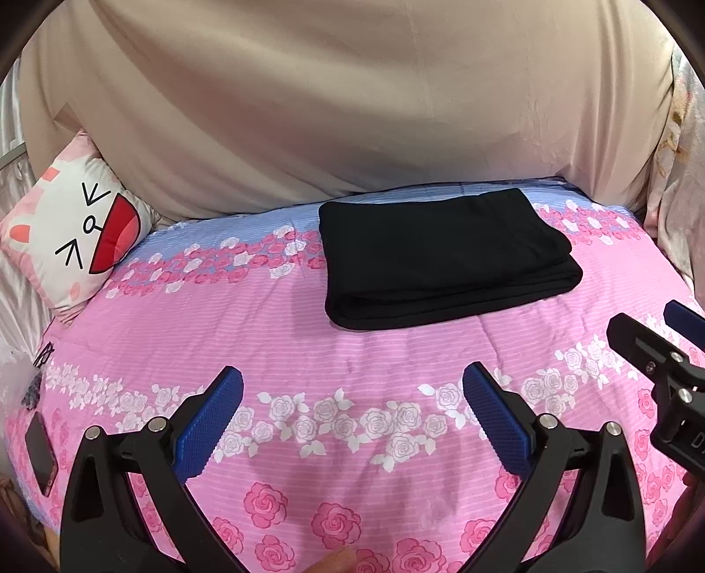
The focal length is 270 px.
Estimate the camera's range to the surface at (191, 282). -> 0.374 m, roughly.
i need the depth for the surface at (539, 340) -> 0.221 m from the camera.
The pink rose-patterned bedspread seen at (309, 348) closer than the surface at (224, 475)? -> No.
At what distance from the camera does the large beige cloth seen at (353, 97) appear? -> Maybe 0.290 m.
